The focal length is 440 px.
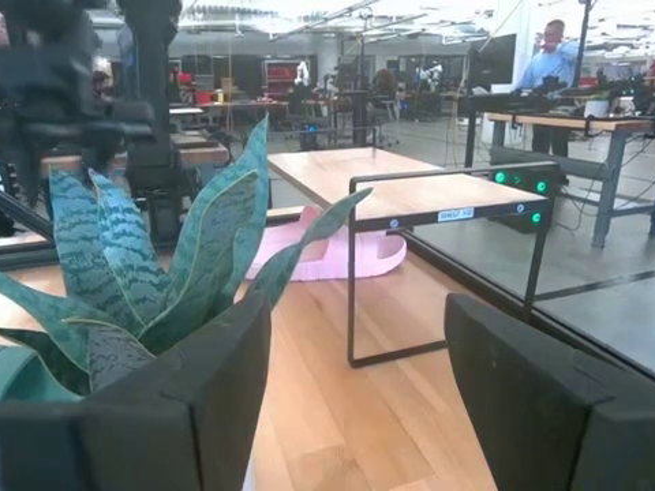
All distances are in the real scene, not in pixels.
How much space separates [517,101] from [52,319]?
12.575 ft

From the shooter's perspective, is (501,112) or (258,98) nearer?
(501,112)

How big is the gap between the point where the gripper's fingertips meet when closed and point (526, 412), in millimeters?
44

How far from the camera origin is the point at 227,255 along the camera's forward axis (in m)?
0.163

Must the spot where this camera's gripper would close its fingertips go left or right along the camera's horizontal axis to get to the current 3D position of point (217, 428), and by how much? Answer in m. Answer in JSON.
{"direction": "left", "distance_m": 0.026}

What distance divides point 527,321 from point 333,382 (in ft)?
0.746

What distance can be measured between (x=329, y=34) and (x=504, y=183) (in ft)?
12.589

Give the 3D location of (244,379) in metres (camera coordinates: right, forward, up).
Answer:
(-0.015, 0.081, -0.025)

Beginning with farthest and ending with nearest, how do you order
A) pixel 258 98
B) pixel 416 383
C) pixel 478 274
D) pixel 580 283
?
pixel 258 98, pixel 580 283, pixel 478 274, pixel 416 383

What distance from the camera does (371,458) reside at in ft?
1.028

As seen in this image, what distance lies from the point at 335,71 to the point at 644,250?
110.81 inches

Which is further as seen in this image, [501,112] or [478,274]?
[501,112]

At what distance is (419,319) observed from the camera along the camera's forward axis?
0.495m

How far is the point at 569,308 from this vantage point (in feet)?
7.704

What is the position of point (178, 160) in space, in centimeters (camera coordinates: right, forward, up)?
(-23.8, 69.9, 13.5)

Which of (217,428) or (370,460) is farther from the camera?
(370,460)

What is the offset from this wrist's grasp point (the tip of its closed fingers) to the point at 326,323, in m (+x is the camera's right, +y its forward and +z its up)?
(-0.010, 0.383, -0.069)

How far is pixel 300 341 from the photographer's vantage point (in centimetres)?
46.0

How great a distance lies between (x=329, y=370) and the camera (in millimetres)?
412

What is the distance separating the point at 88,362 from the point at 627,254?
140.93 inches

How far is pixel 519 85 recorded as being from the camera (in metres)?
3.489

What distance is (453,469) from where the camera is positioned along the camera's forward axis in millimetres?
304

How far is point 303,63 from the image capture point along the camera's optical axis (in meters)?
3.930

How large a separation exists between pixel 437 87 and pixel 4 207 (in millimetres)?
3948

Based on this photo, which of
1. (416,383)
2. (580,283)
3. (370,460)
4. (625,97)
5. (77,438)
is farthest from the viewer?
(625,97)

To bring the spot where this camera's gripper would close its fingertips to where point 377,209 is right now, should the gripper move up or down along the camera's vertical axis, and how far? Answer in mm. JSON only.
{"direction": "up", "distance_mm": 50}

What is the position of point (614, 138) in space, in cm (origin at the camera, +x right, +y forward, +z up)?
(196.6, 303.3, 73.3)
